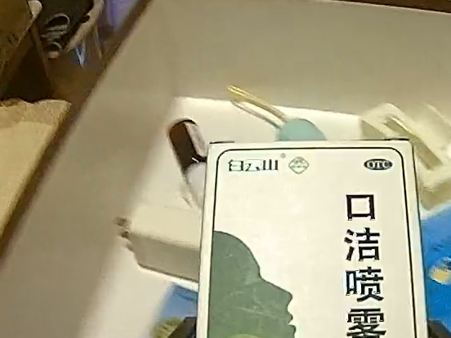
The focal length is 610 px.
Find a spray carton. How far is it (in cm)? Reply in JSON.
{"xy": [314, 318], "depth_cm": 13.8}
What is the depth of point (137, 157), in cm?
43.3
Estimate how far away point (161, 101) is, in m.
0.473
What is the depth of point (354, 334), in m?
0.136
